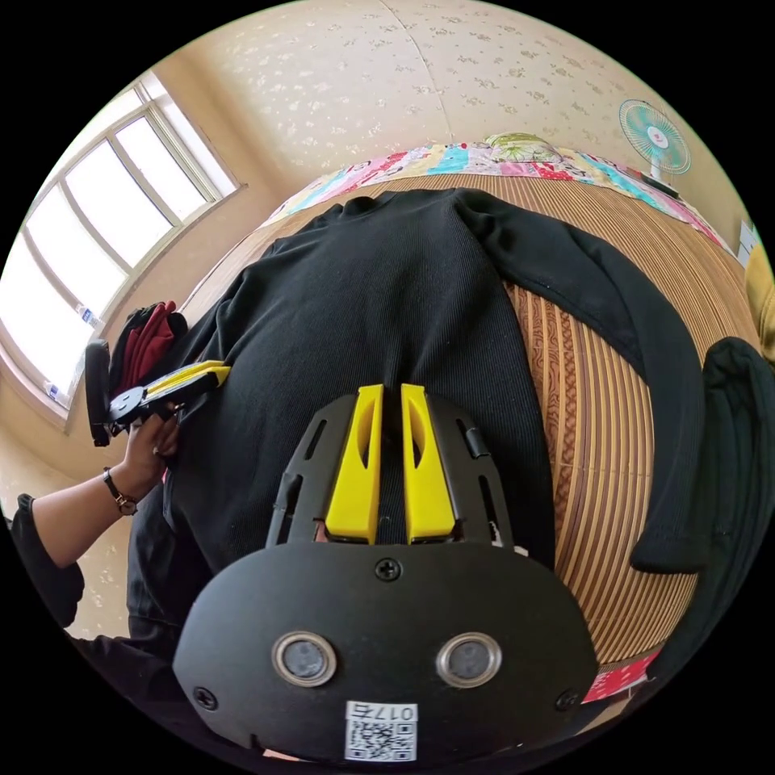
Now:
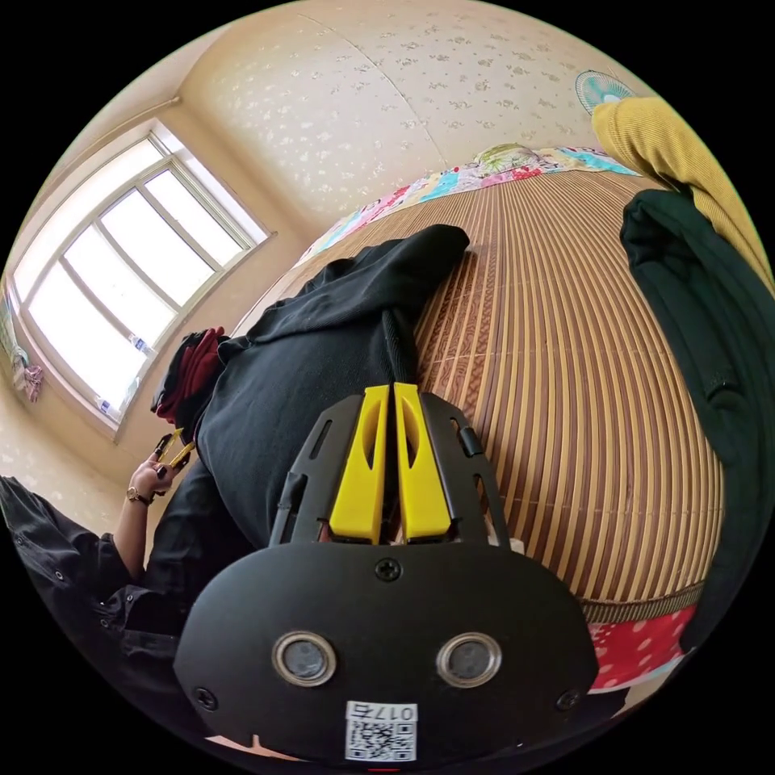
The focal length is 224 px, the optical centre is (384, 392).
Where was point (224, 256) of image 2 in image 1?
[186, 209]
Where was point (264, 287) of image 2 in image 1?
[226, 247]
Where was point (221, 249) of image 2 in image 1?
[184, 201]
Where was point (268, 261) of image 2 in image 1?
[234, 216]
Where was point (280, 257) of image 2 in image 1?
[247, 213]
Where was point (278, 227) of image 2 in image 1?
[250, 179]
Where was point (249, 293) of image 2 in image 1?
[208, 252]
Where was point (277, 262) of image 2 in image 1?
[243, 219]
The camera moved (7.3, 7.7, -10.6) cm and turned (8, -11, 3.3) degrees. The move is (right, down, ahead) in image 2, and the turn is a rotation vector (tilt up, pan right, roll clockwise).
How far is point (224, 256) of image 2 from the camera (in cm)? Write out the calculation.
Same point in image 1: (186, 209)
Lens distortion: too large to triangulate
Depth ≈ 161.1 cm
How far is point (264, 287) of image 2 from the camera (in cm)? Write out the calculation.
Same point in image 1: (226, 247)
Lens distortion: too large to triangulate
Depth ≈ 171.7 cm
